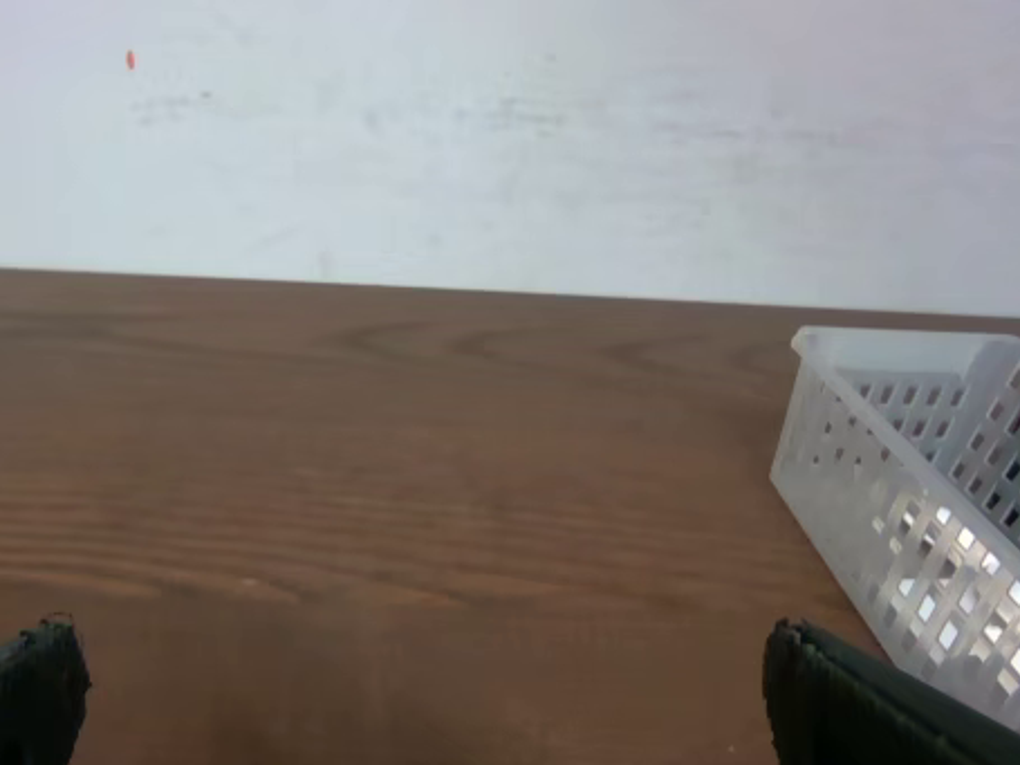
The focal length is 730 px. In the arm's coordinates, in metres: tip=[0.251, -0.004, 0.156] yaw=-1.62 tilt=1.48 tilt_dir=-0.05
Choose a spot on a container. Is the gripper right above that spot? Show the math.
Container: pixel (991, 411)
Spot straight below the gripper: below the image
Error right in the image ≈ 0.313 m
Error up in the image ≈ 0.265 m
Image right, in the arm's axes = (cos(yaw), sin(yaw)) = (cos(-1.62), sin(-1.62)) = (-0.049, -0.999)
Image up, in the arm's axes = (-sin(yaw), cos(yaw)) = (0.999, -0.049)
Move = error right × image right + error up × image up = 0.313 × (-0.049, -0.999) + 0.265 × (0.999, -0.049) = (0.249, -0.326) m
New position = tip + move = (0.251, -0.004) + (0.249, -0.326) = (0.500, -0.330) m
Distance to move = √(0.249² + (-0.326)²) = 0.410 m
Lined up (within 0.02 m)? 0.410 ≥ 0.02, so no
